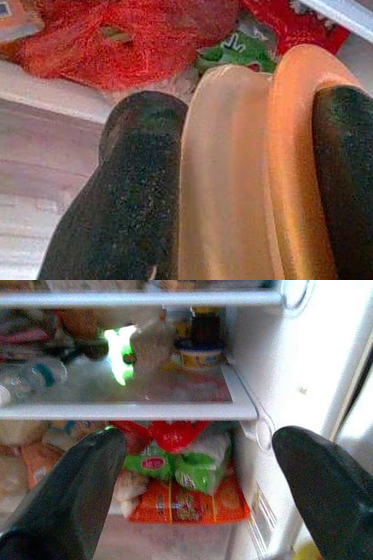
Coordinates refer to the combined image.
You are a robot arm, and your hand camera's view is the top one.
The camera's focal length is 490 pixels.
Query: Between the orange container at <259, 221> and the spot at pixel <353, 129>, how far is it?
Result: Roughly 2.1 cm.
Query: Between the spot at pixel <275, 228> and the spot at pixel <116, 7>, how far is it?
Result: Roughly 36.9 cm.
Query: Between the spot at pixel <345, 223> and the spot at pixel <215, 157>, how far is it?
Result: Roughly 2.4 cm.
Query: Between the spot at pixel <335, 101> and the spot at pixel <169, 75>, how far is it?
Result: Roughly 34.7 cm.
Query: Which one is deeper in the image, the spot at pixel <169, 75> or the orange container at <259, 221>?
Result: The farther one is the spot at pixel <169, 75>.
